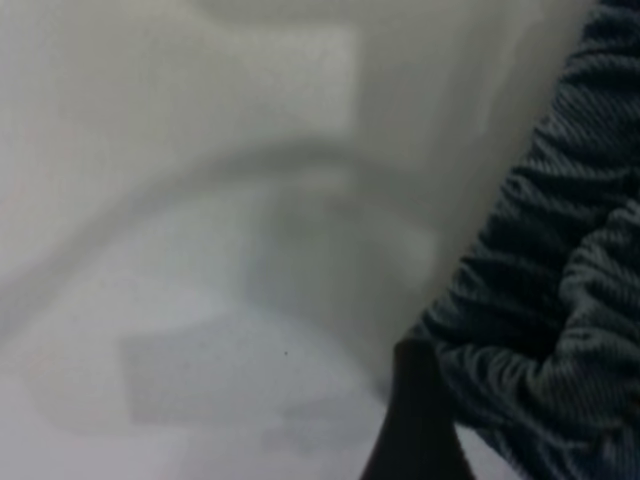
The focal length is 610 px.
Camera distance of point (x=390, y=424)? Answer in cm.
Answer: The z-distance from the camera to point (x=390, y=424) is 9.6 centimeters.
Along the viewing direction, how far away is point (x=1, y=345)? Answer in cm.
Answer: Measured from the camera, point (x=1, y=345) is 12.6 centimeters away.
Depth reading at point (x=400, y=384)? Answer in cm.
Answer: The camera sees point (x=400, y=384) at a depth of 10.7 centimeters.
